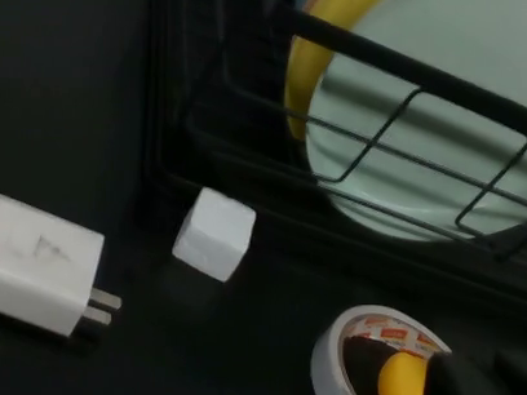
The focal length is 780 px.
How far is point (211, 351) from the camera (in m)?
0.393
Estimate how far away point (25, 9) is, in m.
0.550
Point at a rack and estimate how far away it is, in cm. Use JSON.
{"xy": [195, 17], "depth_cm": 61.4}
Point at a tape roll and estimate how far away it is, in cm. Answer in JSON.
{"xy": [385, 324], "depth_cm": 43.8}
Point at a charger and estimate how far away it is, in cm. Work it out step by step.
Pixel: (32, 266)
Endpoints: (29, 323), (69, 221)
Apparent span = sqrt((69 - 29)^2 + (323 - 221)^2) = 110 px
Real span ≈ 5.3 cm
Distance = focal length * real span / apparent span = 780 * 5.3 / 110 = 37.6 cm
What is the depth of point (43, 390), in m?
0.337
